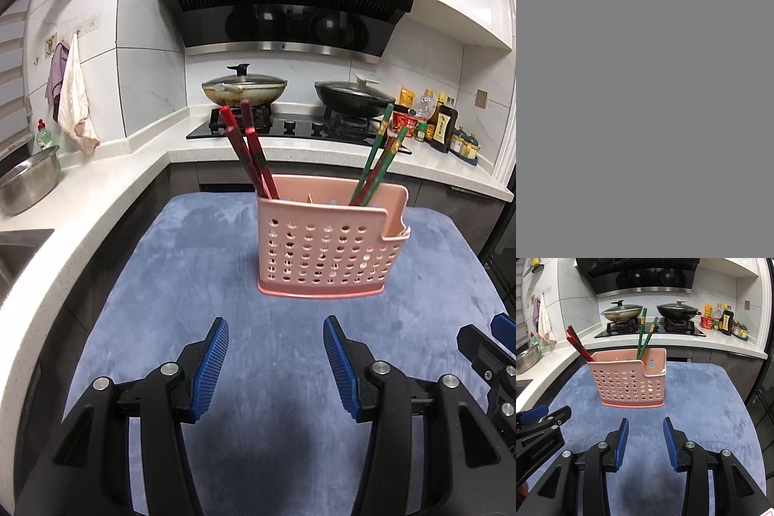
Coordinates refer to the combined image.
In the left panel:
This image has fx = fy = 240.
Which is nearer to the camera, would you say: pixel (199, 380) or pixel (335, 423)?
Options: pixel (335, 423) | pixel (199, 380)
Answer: pixel (199, 380)
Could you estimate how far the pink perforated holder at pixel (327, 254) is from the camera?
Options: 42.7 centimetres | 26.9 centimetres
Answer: 26.9 centimetres
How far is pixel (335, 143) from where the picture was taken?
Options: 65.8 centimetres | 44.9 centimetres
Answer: 65.8 centimetres
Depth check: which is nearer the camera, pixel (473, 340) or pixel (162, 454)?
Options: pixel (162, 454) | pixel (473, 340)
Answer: pixel (162, 454)
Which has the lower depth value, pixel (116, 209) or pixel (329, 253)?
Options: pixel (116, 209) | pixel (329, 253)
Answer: pixel (329, 253)
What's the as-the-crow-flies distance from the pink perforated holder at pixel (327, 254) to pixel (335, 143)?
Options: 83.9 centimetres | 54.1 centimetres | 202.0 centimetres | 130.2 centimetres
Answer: 54.1 centimetres
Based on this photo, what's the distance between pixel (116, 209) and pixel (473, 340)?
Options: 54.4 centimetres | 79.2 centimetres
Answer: 54.4 centimetres
